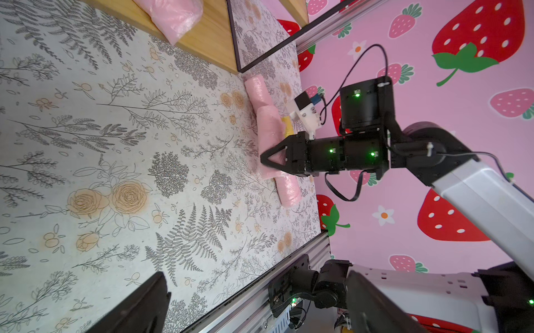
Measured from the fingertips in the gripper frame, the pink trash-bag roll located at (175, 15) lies 12 cm to the left, 15 cm up and 26 cm forward.
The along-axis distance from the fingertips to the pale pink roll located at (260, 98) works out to 39 cm.
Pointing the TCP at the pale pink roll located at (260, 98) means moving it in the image up.
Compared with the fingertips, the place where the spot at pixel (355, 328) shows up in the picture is lower.
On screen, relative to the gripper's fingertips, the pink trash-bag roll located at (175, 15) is higher.
